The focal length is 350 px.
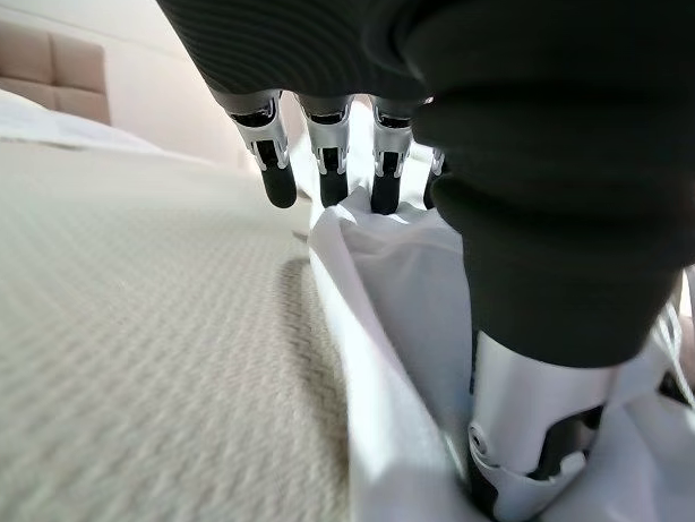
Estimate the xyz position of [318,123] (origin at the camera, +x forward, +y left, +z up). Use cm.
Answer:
(13.8, 1.0, 5.2)

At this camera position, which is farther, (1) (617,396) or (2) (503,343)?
(1) (617,396)

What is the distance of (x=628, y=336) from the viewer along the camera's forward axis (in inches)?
2.28

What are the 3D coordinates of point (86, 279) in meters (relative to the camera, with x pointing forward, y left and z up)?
(0.095, 0.069, -0.005)

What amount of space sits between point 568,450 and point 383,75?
0.084 meters

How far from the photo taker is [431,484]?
7.8 cm

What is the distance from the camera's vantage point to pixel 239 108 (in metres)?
0.109

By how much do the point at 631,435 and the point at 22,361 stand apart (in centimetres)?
14.5

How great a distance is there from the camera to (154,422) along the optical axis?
62 millimetres

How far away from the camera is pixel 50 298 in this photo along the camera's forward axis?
8.4 centimetres

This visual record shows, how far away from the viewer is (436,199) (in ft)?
0.205

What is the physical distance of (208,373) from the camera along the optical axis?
0.251 feet

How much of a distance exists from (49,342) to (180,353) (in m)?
0.025

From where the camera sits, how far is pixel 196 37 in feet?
0.240

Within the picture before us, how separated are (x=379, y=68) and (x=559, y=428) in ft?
0.259

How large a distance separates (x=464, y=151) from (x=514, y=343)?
0.113 feet

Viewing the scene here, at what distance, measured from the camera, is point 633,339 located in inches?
2.30

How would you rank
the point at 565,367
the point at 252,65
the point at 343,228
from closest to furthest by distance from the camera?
the point at 565,367 < the point at 252,65 < the point at 343,228

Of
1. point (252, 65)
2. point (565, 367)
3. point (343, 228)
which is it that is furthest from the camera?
point (343, 228)

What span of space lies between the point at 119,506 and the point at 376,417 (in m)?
0.057

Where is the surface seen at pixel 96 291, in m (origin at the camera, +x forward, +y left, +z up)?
(0.092, 0.064, -0.008)

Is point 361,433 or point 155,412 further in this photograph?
point 361,433

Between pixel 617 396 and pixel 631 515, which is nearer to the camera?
pixel 631 515
